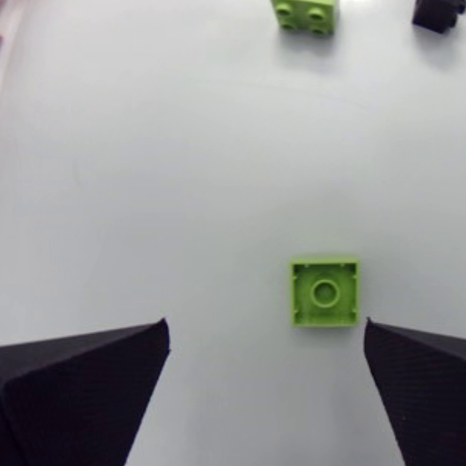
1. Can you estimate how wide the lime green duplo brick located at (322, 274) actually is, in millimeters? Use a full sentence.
The width across the lime green duplo brick located at (322, 274) works out to 32 mm.
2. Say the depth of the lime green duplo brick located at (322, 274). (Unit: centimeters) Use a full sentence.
Along the camera's viewing axis, the lime green duplo brick located at (322, 274) is 16.3 cm out.
